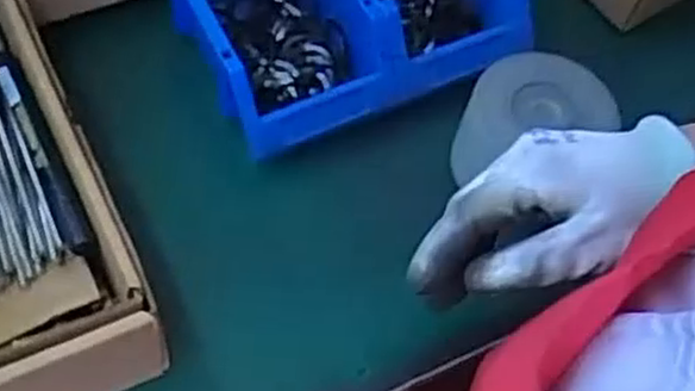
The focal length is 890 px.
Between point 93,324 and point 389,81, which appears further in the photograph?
point 389,81

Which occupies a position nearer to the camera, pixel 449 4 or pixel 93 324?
pixel 93 324

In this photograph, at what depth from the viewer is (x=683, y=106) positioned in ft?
2.178

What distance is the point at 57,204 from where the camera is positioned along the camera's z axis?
0.459 meters

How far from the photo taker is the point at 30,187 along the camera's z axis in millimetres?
471

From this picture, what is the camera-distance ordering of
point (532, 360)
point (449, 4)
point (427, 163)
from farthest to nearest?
1. point (449, 4)
2. point (427, 163)
3. point (532, 360)

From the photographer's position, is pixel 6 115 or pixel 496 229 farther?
pixel 6 115

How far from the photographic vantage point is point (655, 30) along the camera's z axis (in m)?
0.667

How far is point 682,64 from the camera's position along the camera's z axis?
663mm

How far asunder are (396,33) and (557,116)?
110 millimetres

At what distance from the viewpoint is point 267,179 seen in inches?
21.40

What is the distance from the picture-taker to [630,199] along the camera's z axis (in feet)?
1.351

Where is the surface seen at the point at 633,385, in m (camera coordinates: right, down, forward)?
(0.094, 0.063, 0.303)

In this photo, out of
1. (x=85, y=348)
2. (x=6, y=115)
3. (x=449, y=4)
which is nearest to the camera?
(x=85, y=348)

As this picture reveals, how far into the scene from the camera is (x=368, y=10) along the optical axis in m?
0.559

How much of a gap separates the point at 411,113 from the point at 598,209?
0.643 ft

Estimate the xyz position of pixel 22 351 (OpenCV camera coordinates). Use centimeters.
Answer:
(-15.2, 7.3, 40.1)

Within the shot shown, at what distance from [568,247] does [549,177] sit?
0.033m

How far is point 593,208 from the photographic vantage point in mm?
414

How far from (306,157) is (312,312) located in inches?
3.99

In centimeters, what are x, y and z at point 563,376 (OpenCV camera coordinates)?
(7.7, 6.6, 32.8)

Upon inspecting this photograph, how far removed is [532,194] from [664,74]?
29.4cm

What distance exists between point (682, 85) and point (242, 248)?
0.352 meters
